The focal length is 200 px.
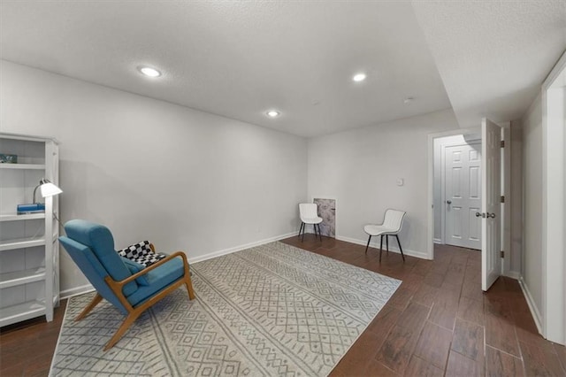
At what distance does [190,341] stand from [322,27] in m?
2.75

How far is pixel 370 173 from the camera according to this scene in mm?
4145

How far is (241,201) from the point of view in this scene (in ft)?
13.0

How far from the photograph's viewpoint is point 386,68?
2082mm

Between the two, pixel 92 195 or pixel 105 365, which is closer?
pixel 105 365

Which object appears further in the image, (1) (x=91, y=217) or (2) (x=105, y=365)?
(1) (x=91, y=217)

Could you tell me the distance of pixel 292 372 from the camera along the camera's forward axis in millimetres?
1373

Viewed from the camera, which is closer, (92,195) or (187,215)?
(92,195)

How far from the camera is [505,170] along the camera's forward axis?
2.69 metres

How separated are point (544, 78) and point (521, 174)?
1.54 meters

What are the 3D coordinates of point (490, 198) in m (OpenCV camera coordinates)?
(2.49, 0.12, 2.39)

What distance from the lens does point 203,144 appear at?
3.42 m

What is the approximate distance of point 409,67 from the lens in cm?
206

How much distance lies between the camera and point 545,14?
105 centimetres

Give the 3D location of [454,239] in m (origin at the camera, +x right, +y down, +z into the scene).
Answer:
(3.66, 1.09, 4.25)

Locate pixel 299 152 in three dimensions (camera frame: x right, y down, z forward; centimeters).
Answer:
(42, -92, 509)

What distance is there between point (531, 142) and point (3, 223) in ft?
18.0

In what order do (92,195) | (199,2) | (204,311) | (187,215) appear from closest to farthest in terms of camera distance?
1. (199,2)
2. (204,311)
3. (92,195)
4. (187,215)

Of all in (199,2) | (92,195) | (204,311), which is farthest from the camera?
(92,195)

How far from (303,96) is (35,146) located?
312cm

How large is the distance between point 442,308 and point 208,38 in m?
3.43

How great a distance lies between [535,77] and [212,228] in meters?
4.19

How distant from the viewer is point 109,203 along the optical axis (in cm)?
256
